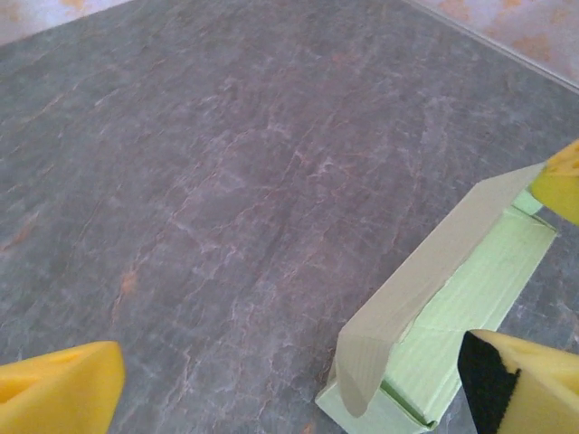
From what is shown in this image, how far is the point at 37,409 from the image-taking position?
6.5cm

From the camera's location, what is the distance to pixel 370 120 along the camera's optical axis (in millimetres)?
398

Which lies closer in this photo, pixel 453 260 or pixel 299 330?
pixel 453 260

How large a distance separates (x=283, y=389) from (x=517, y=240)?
0.584 feet

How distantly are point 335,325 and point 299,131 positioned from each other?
206 mm

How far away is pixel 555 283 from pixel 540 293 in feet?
0.067

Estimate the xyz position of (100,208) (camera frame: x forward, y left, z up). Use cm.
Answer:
(30.5, 15.9, 0.8)

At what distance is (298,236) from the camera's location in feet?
1.018

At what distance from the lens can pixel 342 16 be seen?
0.511 metres

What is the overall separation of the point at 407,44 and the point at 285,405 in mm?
474

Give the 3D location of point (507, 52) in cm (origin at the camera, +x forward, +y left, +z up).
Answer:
(50.3, -31.7, 23.6)

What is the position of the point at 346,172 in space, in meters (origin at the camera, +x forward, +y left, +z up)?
(0.355, -0.062, 0.045)

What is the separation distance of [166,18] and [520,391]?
53.4 cm

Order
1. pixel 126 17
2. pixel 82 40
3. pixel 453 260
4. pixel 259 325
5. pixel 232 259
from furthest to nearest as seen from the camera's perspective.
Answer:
pixel 126 17, pixel 82 40, pixel 232 259, pixel 259 325, pixel 453 260

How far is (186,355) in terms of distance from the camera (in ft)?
0.821

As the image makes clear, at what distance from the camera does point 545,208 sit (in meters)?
0.354

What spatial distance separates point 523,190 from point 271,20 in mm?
420

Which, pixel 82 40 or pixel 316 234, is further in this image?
pixel 82 40

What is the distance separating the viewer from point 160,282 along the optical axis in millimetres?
276

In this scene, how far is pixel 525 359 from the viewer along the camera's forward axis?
0.239ft

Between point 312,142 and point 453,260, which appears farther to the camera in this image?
point 312,142

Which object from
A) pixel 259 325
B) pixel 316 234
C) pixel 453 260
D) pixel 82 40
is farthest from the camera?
pixel 82 40

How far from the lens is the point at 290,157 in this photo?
0.357 m
